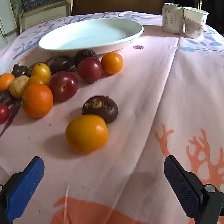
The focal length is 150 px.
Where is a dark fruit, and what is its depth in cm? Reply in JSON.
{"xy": [100, 105], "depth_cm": 16.6}
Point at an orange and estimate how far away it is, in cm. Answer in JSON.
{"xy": [86, 133], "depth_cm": 13.1}
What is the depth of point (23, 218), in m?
0.10
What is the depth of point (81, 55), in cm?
23.2
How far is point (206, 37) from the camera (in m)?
0.32
